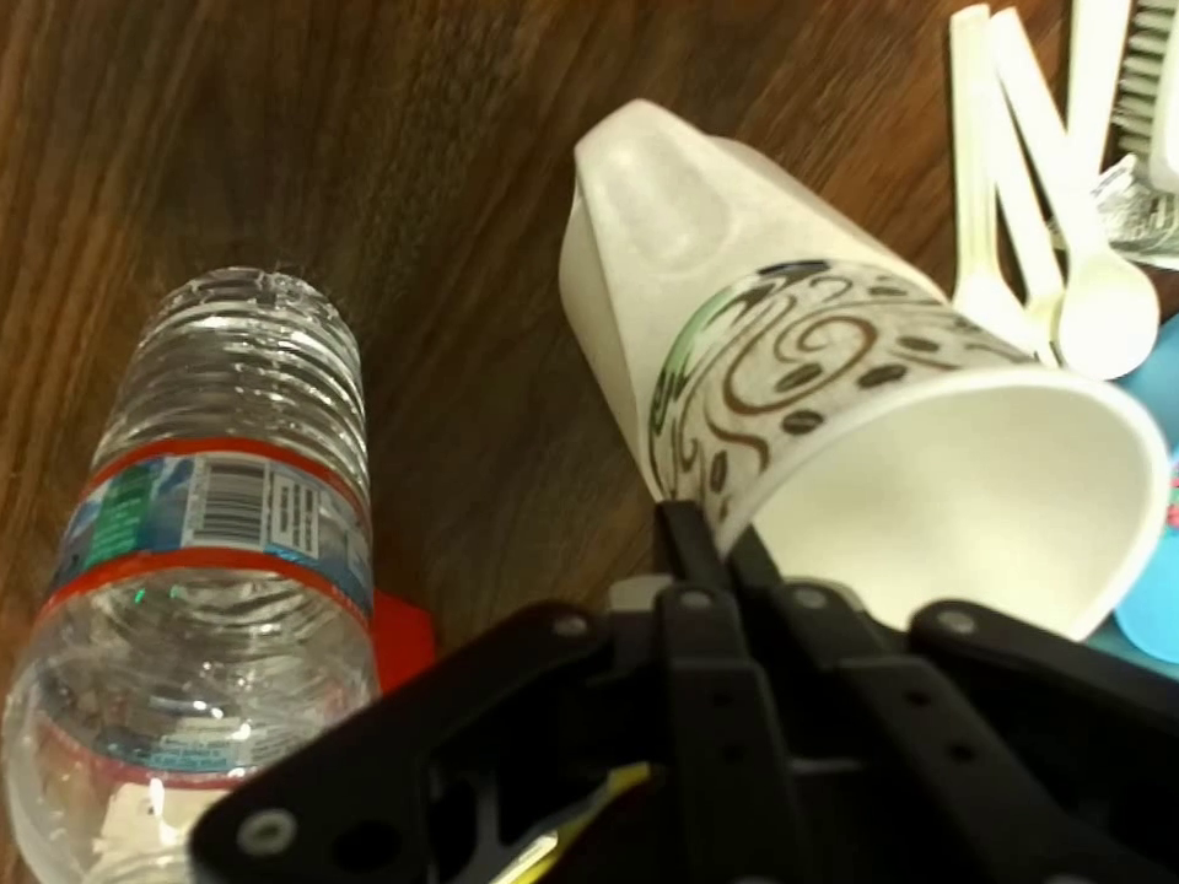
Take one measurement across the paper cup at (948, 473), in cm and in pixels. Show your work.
Real size ≈ 9.7 cm
Opposite edges: (669, 352), (1146, 559)
Size in pixels = √((1146 − 669)² + (559 − 352)²) = 520 px
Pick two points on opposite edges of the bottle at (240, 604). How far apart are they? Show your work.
Real size ≈ 6.3 cm
Opposite edges: (60, 544), (371, 649)
Size in pixels = √((371 − 60)² + (649 − 544)²) = 328 px
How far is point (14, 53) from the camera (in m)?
0.227
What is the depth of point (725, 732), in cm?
9.2
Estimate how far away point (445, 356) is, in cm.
30.0
